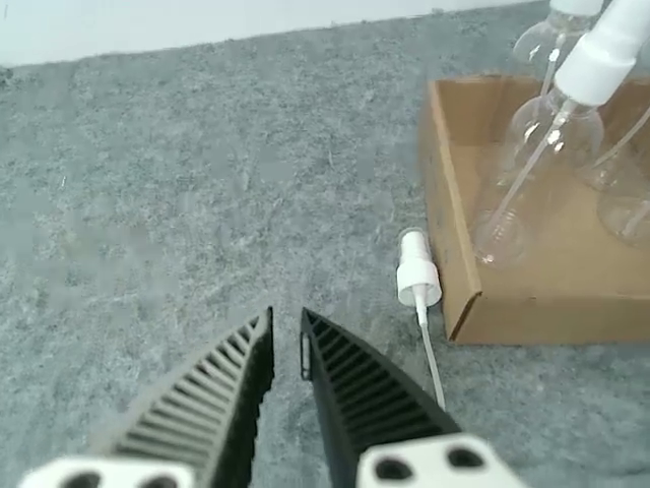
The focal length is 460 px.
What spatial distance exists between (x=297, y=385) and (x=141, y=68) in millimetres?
324

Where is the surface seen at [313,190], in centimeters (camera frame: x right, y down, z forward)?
(-0.7, -3.9, 31.3)

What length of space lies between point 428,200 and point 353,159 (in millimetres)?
67

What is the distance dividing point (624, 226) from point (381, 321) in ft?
0.545

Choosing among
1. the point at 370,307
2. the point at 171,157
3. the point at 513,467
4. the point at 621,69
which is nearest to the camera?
the point at 621,69

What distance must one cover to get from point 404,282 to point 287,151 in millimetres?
145

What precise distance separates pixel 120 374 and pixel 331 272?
12.6 cm

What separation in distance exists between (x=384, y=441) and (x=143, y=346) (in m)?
0.198

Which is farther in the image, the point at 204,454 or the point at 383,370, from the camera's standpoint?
the point at 383,370

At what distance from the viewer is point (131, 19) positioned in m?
0.402

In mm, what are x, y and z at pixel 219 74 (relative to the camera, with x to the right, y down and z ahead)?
(-90, -150, 399)

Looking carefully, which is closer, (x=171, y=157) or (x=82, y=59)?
(x=171, y=157)

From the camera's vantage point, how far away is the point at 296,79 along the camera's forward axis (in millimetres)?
391

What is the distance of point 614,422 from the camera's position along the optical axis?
0.713 feet

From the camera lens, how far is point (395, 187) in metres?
0.311

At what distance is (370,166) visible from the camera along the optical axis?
0.325 metres

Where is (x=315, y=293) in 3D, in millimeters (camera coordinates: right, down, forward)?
(-5, 26, 264)

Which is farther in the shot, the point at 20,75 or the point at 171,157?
the point at 20,75

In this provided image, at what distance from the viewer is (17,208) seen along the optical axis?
0.313 metres

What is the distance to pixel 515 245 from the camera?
27.9 cm

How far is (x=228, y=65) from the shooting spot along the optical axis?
407 mm

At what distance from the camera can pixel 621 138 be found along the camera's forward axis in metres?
0.304

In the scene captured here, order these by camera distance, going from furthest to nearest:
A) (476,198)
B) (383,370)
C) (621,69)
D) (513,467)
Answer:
1. (476,198)
2. (513,467)
3. (621,69)
4. (383,370)
